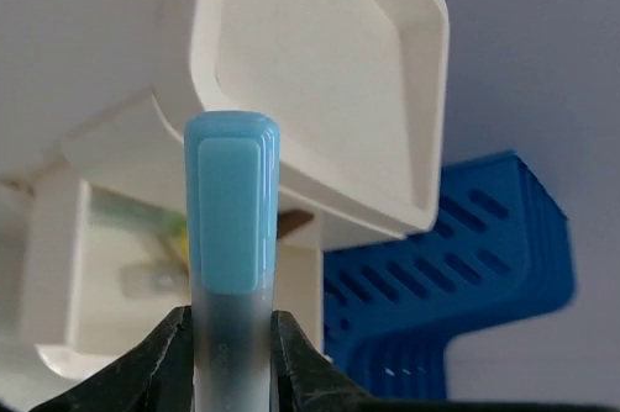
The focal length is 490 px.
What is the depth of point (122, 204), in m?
0.338
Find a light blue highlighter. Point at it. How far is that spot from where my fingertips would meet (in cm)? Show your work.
Where the fingertips would meet: pixel (233, 319), depth ≈ 14.9 cm
Light blue highlighter: pixel (231, 148), depth ≈ 11.0 cm
Forward = object depth - fingertip depth = 11.0 - 14.9 = -3.9 cm
Right of the fingertips ≈ 0.1 cm
Down from the fingertips ≈ -4.3 cm
Straight-line distance = √(forward² + right² + down²) = √((-3.9)² + 0.1² + (-4.3)²) = 5.8 cm
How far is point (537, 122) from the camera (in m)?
0.548
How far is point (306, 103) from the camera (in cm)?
27.8
